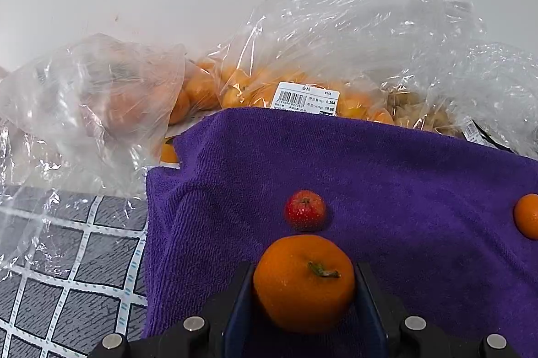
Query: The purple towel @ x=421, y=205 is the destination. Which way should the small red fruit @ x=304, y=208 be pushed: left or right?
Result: right
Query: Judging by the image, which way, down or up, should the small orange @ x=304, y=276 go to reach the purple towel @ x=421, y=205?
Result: up
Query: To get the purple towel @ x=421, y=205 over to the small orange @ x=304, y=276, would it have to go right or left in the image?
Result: left
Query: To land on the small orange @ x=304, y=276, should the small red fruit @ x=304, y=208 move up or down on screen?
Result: down
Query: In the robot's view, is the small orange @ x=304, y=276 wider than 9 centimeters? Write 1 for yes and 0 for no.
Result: 0
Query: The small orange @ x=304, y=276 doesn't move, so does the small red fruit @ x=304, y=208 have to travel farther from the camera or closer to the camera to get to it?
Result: closer
